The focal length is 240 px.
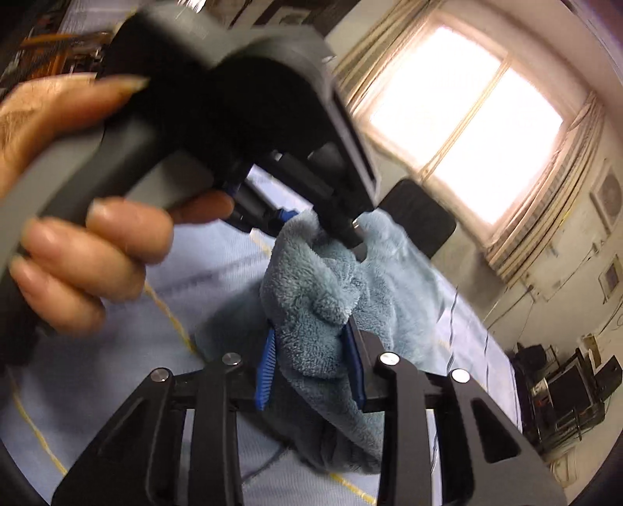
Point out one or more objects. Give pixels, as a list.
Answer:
- bright window (459,113)

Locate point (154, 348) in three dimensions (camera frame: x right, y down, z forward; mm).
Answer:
(-114, 69, 140)

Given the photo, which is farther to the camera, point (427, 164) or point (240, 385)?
point (427, 164)

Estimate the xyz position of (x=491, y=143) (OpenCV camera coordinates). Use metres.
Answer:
(1.049, -0.640, 0.962)

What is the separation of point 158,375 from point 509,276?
1.414 meters

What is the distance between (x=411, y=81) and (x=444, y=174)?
2.102 ft

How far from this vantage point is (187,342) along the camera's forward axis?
0.528 ft

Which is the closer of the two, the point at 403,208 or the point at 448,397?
the point at 448,397

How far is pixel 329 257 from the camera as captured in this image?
0.134 metres

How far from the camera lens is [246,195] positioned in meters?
0.143

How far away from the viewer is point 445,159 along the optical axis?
1130 mm

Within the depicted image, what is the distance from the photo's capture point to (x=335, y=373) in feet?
0.322

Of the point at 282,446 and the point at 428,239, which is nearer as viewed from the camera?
the point at 282,446

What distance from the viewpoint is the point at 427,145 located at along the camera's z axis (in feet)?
3.827

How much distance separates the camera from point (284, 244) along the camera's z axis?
4.45 inches

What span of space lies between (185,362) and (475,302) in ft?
5.051

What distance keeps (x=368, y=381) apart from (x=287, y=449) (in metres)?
0.116

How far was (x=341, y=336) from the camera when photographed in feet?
0.340
